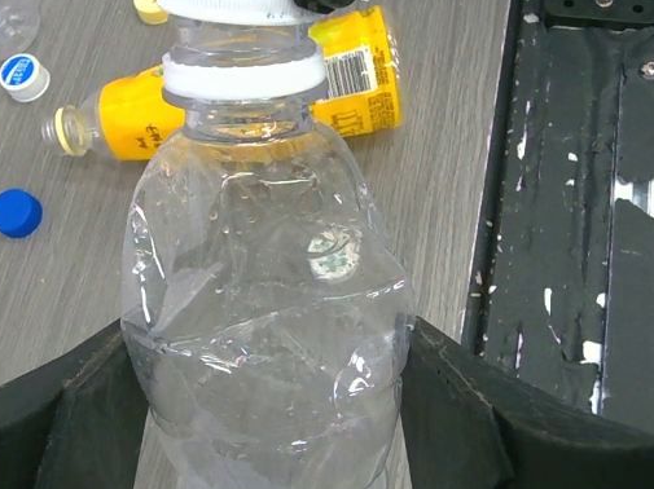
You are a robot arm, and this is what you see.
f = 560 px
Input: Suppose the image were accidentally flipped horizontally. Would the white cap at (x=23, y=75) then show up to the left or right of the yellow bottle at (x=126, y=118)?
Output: right
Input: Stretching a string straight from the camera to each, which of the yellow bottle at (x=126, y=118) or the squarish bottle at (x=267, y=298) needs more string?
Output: the yellow bottle
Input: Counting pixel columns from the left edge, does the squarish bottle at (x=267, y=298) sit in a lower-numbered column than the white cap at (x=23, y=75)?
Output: no
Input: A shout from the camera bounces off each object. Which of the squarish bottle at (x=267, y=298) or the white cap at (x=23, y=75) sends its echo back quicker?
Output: the squarish bottle
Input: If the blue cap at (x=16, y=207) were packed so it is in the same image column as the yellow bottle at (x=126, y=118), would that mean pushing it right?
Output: yes
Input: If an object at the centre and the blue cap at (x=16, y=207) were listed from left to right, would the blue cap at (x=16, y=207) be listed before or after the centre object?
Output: before
